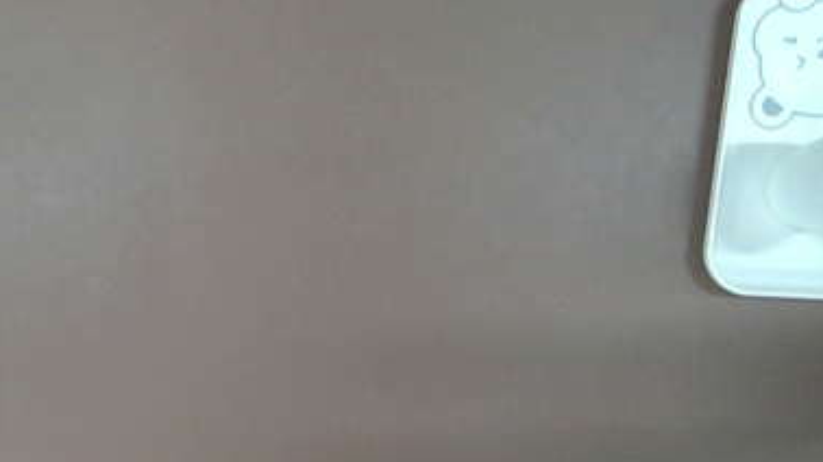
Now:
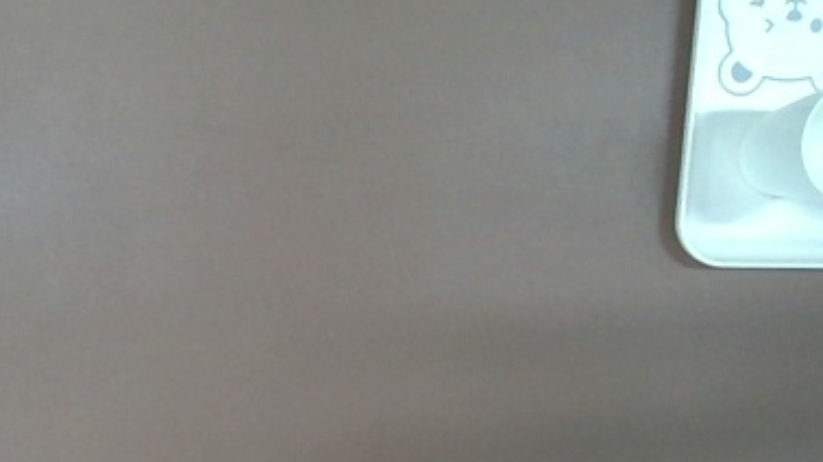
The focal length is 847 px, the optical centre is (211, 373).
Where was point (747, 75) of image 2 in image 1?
[778, 109]
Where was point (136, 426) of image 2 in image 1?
[167, 429]
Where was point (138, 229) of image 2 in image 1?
[177, 237]
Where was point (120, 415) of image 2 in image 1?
[152, 418]
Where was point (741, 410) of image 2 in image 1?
[759, 436]
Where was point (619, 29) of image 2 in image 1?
[655, 60]
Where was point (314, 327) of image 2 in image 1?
[346, 340]
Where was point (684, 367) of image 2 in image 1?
[706, 391]
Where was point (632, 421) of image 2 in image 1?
[653, 442]
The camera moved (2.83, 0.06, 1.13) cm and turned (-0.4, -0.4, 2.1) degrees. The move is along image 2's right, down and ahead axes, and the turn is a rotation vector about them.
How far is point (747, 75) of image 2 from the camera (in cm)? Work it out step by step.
Same point in image 1: (778, 109)
Lens distortion: small
Without the rotation = (778, 109) rotated by (0.4, 0.4, -2.1) degrees = (778, 80)
Disparity in x = 778 - 747 = 31 px
Pixels from centre = 778 - 211 = 567 px
Depth = (focal length * move right - pixels from centre * move ahead) / disparity = (847 * 2.83 - 567 * 1.13) / 31 = (2397.01 - 640.71) / 31 = 1756.3 / 31 = 56.7 cm
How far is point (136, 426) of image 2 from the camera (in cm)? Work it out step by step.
Same point in image 1: (167, 429)
Lens distortion: small
Without the rotation = (167, 429) rotated by (0.4, 0.4, -2.1) degrees = (175, 425)
Disparity in x = 175 - 136 = 39 px
Pixels from centre = 175 - 211 = -36 px
Depth = (focal length * move right - pixels from centre * move ahead) / disparity = (847 * 2.83 - (-36) * 1.13) / 39 = (2397.01 - (-40.68)) / 39 = 2437.69 / 39 = 62.5 cm
